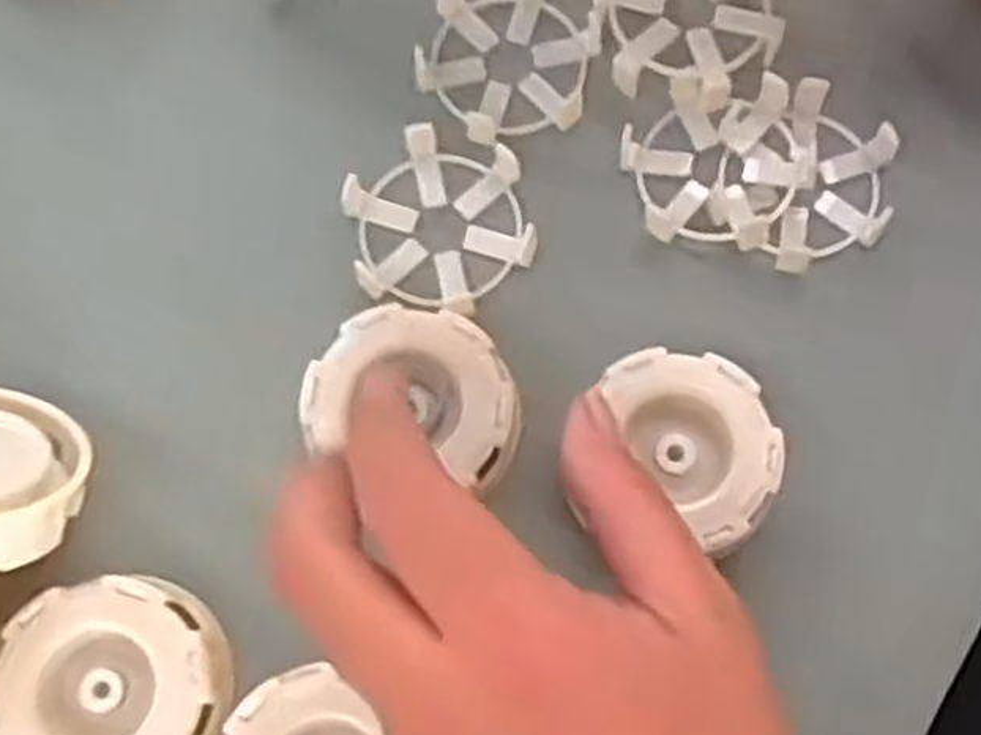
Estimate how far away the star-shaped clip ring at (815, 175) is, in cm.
36.0
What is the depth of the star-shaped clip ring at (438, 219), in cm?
35.3
